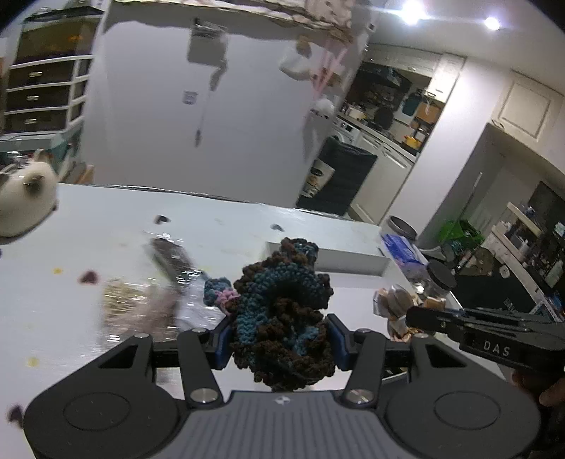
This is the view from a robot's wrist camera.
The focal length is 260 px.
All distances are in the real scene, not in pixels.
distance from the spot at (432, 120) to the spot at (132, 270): 243.5 centimeters
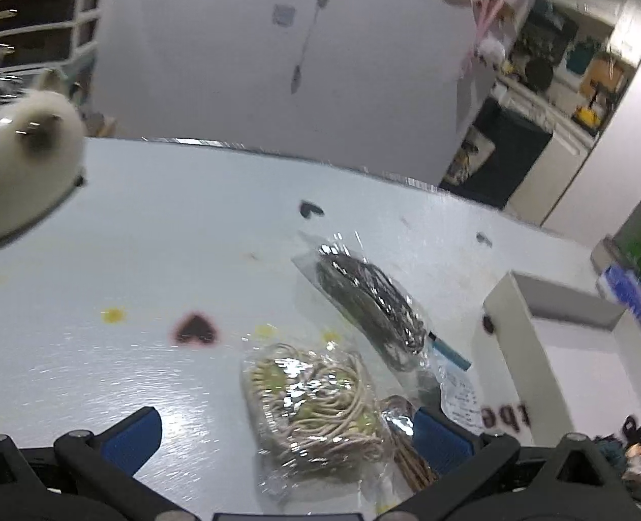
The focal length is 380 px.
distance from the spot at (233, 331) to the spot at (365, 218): 22.8 centimeters
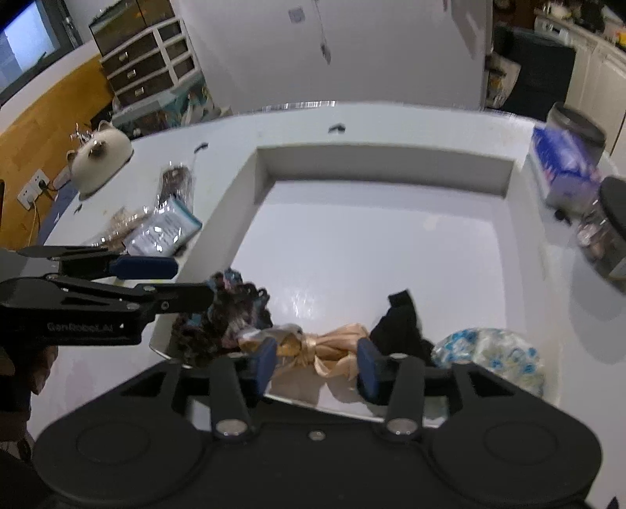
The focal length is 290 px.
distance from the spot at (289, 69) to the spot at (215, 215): 100.2 centimeters
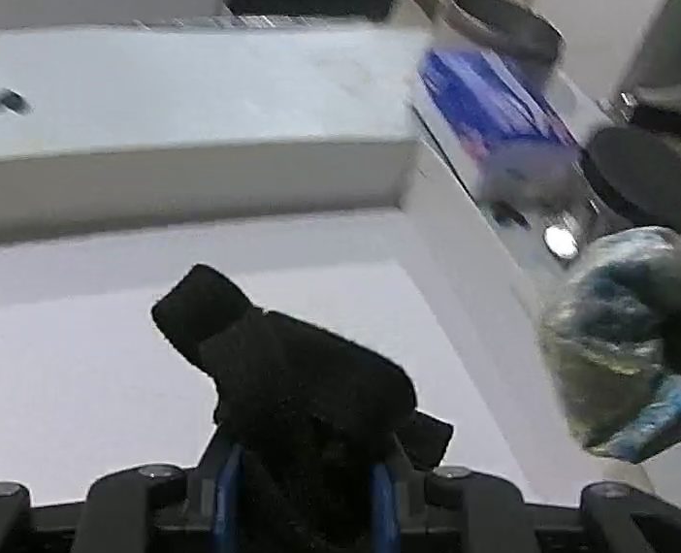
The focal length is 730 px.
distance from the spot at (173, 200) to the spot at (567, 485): 26.1 centimeters
